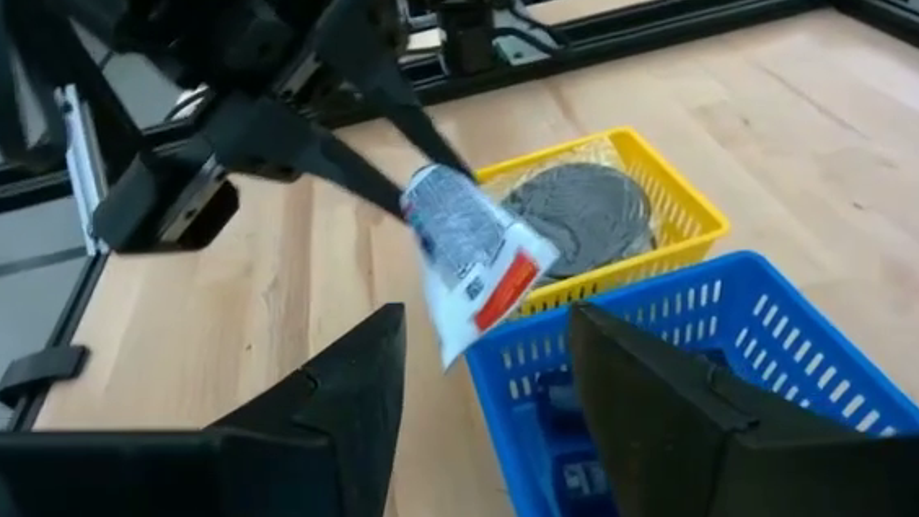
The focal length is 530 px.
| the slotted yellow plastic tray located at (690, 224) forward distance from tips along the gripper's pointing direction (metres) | 0.18 |
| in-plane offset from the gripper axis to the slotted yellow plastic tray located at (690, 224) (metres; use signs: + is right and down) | 0.13, 0.04 |
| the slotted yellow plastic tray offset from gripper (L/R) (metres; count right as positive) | 0.13 |
